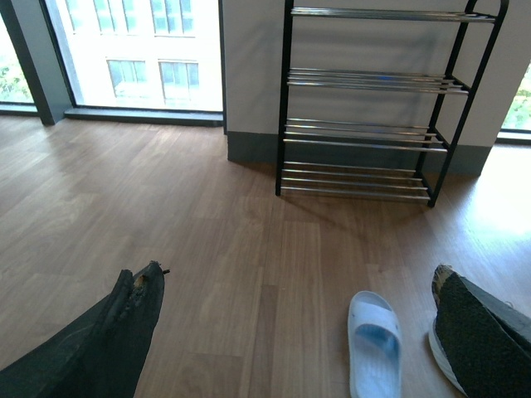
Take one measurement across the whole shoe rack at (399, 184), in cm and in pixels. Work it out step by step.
Actual size ≈ 52.0 cm
Opposite edges: (281, 94), (471, 103)
Apparent size = √((471 − 281)² + (103 − 94)²) = 190 px
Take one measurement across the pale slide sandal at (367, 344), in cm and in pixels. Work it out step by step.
Actual size ≈ 8.9 cm
Opposite edges: (348, 344), (400, 344)
Apparent size = 400 − 348 = 52 px
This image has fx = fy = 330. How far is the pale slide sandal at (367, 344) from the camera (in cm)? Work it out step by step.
Depth = focal length × actual size / apparent size = 330 × 8.9 / 52 = 56.5 cm
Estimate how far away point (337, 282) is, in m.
0.739
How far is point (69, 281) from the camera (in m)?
0.731
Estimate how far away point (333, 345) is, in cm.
62.2
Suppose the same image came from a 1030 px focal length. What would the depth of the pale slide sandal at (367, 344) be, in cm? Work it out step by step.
Depth = focal length × actual size / apparent size = 1030 × 8.9 / 52 = 176.3 cm
